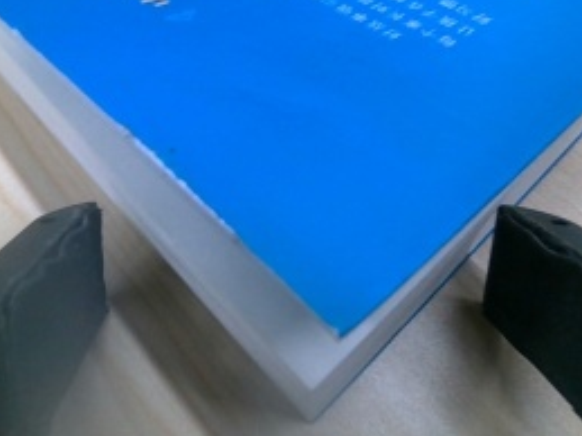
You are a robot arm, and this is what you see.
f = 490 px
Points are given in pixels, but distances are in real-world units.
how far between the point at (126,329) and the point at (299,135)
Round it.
6 cm
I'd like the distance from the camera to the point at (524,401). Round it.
10 cm
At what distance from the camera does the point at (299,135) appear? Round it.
7 cm
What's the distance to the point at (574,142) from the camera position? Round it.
13 cm
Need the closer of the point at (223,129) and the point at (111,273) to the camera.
The point at (223,129)
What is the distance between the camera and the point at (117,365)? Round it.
10 cm
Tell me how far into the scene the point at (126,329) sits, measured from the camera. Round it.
10 cm
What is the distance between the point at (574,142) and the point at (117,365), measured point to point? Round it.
12 cm
